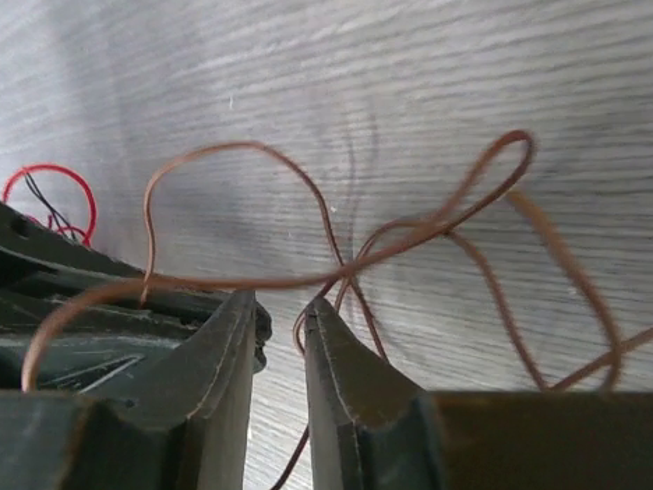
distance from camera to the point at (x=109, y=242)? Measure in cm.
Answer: 27.4 cm
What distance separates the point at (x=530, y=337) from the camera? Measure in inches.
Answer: 5.3 in
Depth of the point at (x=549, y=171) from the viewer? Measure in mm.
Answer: 121 mm
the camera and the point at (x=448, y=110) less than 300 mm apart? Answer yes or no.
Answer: yes
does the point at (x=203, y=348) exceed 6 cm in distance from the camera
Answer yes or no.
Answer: yes
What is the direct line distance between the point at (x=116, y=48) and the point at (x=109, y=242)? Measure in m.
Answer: 0.100 m
